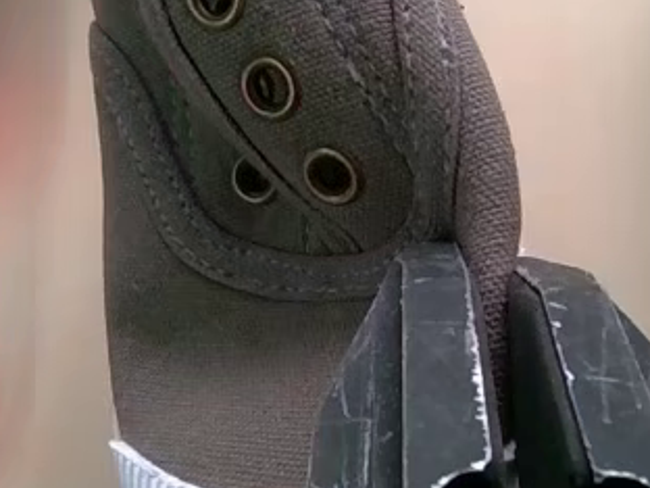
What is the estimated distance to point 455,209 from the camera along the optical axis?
0.098 metres

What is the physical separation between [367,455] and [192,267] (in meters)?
0.073

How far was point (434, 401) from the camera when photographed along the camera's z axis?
0.215ft

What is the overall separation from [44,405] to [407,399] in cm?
16.3

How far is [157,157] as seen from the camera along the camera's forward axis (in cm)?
13.1

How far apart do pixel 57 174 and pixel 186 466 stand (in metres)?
0.118

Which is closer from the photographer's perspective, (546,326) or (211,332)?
(546,326)

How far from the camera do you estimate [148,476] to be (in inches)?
5.17

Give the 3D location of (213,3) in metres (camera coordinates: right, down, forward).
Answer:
(-0.014, -0.031, 0.108)

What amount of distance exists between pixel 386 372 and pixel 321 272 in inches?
2.02

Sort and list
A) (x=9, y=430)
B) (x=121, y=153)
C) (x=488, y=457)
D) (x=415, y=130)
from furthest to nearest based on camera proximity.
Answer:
(x=9, y=430) > (x=121, y=153) > (x=415, y=130) > (x=488, y=457)

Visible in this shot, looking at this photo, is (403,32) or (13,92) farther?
(13,92)

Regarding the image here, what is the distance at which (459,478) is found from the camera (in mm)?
60

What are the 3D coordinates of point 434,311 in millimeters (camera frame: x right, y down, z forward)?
(10, 6, 76)

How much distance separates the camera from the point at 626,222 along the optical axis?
14.0cm

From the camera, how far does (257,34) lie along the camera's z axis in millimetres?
106

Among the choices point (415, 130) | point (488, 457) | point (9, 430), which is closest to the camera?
point (488, 457)

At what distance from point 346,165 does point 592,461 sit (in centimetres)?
5.5

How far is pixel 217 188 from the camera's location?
0.129 metres

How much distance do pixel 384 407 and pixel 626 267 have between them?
8.7 cm

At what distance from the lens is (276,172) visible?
11.5 centimetres

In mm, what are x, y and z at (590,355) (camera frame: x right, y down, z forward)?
(24, 10, 71)

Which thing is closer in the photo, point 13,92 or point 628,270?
point 628,270
